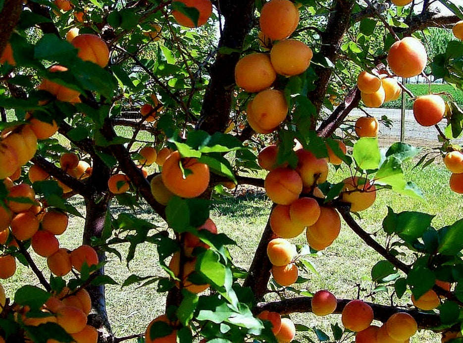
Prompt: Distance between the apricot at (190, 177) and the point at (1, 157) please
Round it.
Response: The distance is about 7 in.

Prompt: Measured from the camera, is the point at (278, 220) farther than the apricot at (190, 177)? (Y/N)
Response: Y

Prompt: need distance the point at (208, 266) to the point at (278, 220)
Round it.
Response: About 7 in apart.

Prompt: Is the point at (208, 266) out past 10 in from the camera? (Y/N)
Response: Y

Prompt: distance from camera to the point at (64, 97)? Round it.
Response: Maybe 28 in.

